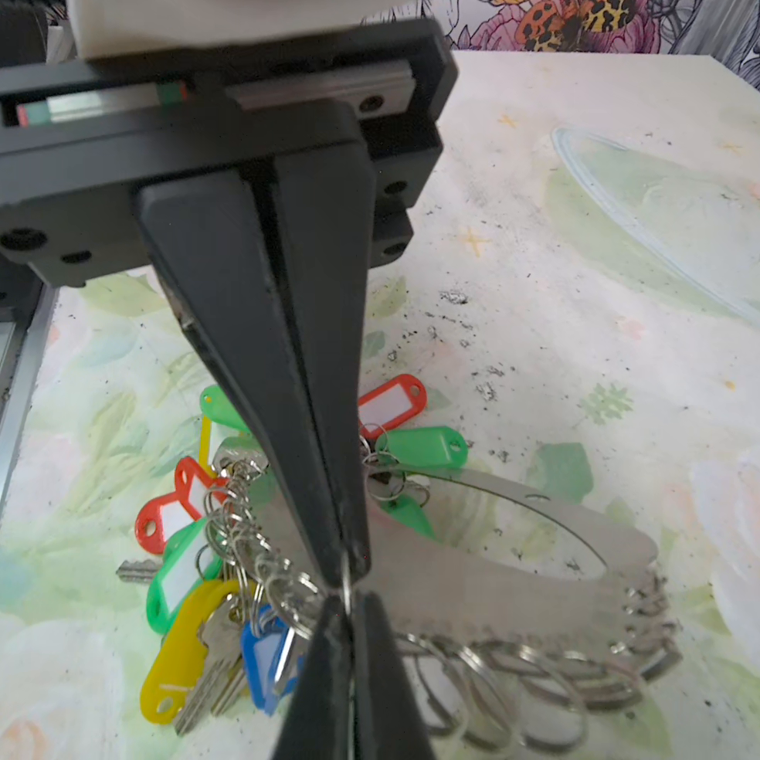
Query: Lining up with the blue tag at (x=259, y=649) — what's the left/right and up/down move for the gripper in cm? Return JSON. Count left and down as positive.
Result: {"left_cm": 2.9, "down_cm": 8.0}
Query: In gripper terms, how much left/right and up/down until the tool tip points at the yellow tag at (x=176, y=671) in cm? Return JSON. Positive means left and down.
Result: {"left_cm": 5.8, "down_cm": 9.3}
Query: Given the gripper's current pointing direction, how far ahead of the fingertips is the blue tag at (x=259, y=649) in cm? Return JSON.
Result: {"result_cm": 4.8}
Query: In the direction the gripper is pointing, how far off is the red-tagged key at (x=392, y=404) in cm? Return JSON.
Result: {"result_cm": 16.3}
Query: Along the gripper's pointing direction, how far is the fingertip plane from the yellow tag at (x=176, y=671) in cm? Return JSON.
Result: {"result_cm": 5.0}
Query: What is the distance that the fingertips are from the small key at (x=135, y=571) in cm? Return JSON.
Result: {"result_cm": 16.0}
